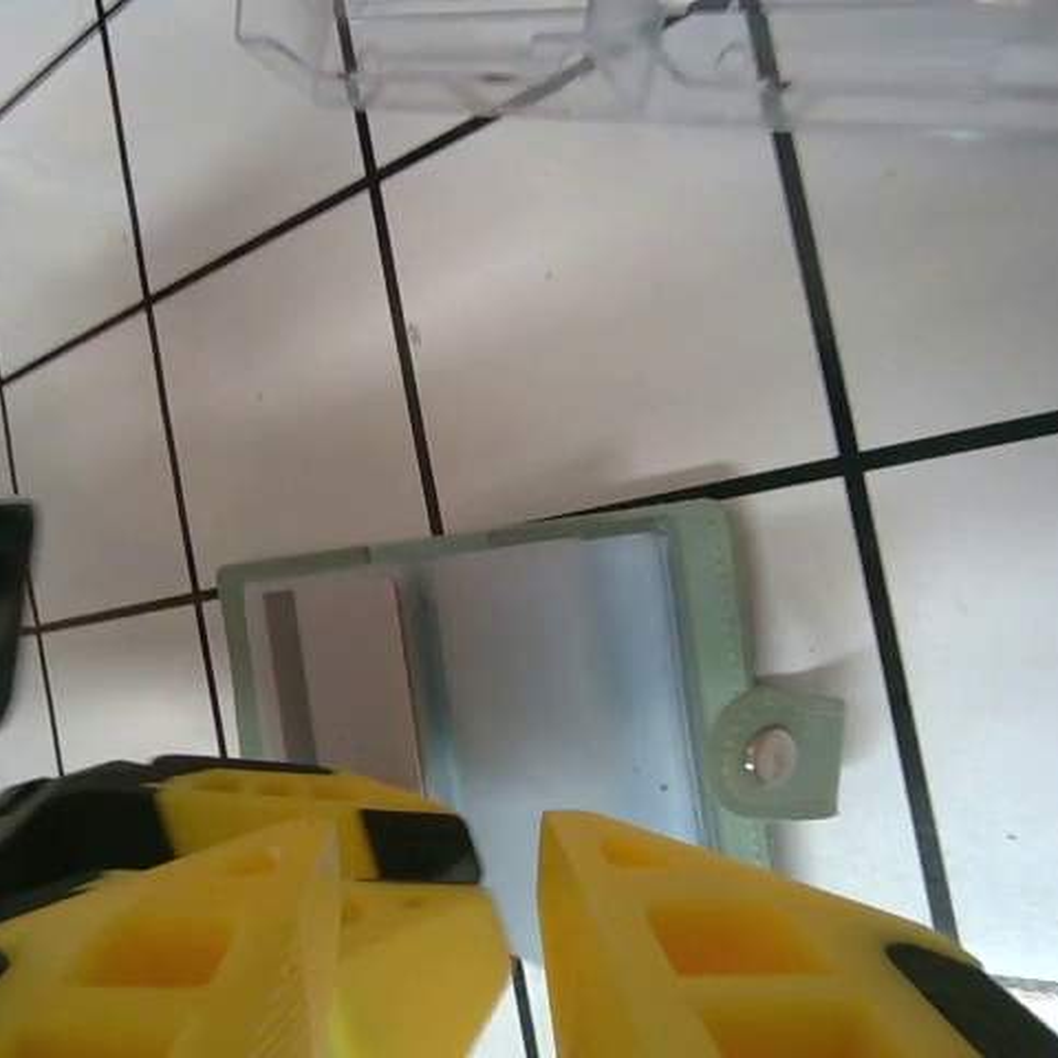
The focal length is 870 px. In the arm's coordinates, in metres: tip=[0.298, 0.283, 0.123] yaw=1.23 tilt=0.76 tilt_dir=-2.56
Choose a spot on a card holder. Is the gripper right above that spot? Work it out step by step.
Card holder: pixel (563, 664)
Spot straight below the gripper: (751, 687)
Error right in the picture ≈ -0.040 m
Error up in the picture ≈ 0.003 m
Picture right, in the arm's axes = (cos(yaw), sin(yaw)) = (cos(1.23), sin(1.23)) = (0.334, 0.942)
Picture up, in the arm's axes = (-sin(yaw), cos(yaw)) = (-0.942, 0.334)
Move = error right × picture right + error up × picture up = -0.040 × (0.334, 0.942) + 0.003 × (-0.942, 0.334) = (-0.016, -0.037) m
Goal = tip + move = (0.298, 0.283) + (-0.016, -0.037) = (0.282, 0.246) m
Length of the move = √((-0.016)² + (-0.037)²) = 0.040 m
Lined up (within 0.02 m)? 0.040 ≥ 0.02, so no
